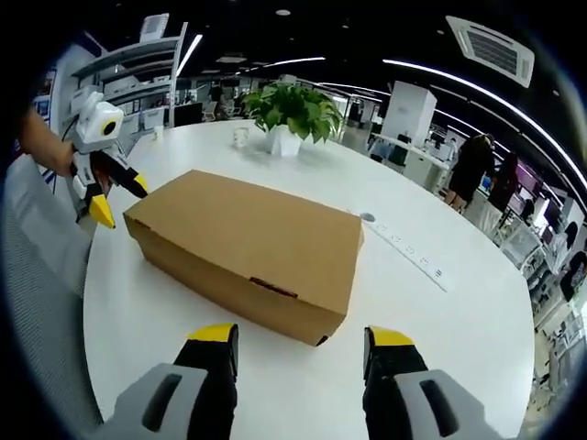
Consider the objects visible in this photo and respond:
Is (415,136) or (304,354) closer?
(304,354)

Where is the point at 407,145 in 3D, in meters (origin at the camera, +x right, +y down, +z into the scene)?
(2.022, -1.729, 2.966)

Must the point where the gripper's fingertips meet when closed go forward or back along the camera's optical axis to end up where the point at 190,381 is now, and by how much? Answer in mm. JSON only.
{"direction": "back", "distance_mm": 80}

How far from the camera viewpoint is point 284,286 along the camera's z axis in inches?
5.92

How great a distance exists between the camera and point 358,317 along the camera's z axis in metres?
0.238

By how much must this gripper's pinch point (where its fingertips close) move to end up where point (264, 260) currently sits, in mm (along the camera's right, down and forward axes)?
(-43, -34, 40)

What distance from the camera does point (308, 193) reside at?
48.6cm

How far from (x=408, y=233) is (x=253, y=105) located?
65.7cm

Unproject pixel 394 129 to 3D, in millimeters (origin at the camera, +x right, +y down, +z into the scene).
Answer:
(2607, -2965, 4317)

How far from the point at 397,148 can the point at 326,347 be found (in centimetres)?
468.5

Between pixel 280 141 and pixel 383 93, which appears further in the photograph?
pixel 383 93

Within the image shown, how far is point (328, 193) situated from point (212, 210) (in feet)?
1.179

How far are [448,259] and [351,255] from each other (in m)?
0.368

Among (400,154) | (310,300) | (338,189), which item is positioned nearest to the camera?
(310,300)

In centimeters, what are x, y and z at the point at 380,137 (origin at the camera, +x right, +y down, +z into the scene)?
(158.5, -196.9, 327.4)

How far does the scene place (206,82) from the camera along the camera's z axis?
4282 mm

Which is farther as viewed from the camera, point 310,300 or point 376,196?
point 376,196

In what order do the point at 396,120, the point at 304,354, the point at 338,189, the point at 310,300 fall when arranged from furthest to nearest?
the point at 396,120 → the point at 338,189 → the point at 304,354 → the point at 310,300

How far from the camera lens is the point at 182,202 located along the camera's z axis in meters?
0.215

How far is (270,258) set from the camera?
171mm

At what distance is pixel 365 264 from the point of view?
1.052ft

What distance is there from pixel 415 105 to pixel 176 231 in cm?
587.1

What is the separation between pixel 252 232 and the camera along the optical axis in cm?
19.4

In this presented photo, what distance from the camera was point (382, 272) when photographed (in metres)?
0.311

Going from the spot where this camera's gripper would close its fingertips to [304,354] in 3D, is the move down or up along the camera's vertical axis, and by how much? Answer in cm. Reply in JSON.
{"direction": "down", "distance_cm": 7.7}

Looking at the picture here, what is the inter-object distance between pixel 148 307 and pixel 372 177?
2.623ft

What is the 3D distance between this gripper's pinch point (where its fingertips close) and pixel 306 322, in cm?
4.3
